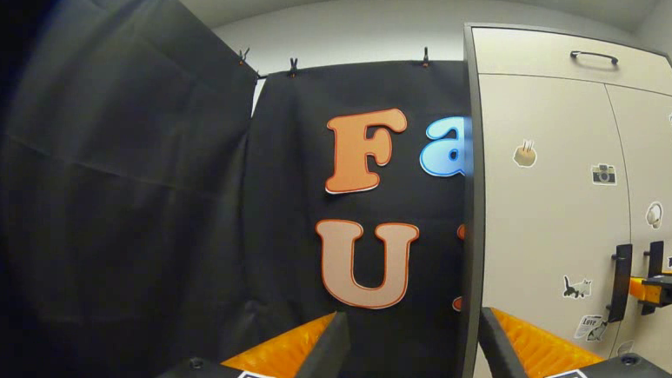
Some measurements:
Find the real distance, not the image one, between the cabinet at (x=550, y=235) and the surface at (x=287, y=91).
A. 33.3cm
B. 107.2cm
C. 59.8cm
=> B. 107.2cm
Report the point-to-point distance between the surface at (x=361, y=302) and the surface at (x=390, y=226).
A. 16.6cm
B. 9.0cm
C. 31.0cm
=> C. 31.0cm
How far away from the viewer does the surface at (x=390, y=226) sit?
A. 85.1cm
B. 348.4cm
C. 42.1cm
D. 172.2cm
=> A. 85.1cm
